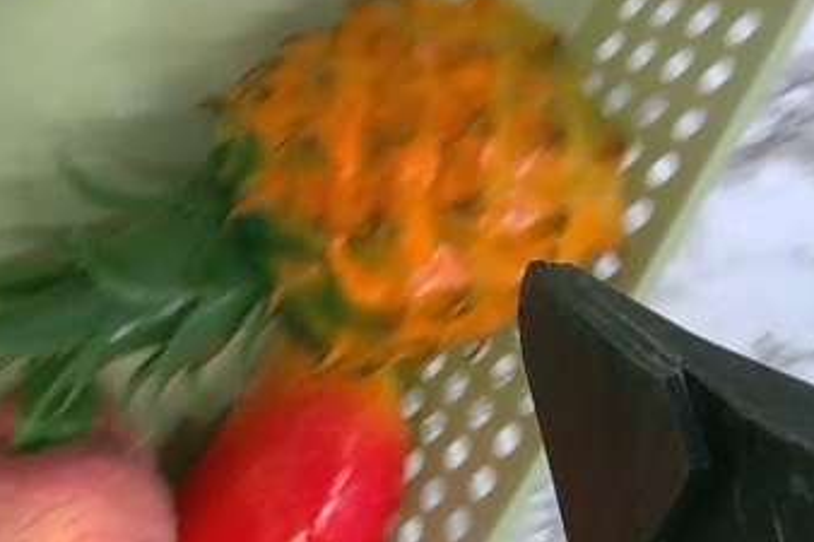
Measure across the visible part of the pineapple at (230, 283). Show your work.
Physical span ≈ 17.5 cm
Edge pixels: (22, 410), (575, 76)
Span in pixels = √((575 - 22)² + (410 - 76)²) = 646 px
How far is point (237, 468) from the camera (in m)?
0.283
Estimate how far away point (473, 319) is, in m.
0.228
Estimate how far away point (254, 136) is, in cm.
23.6
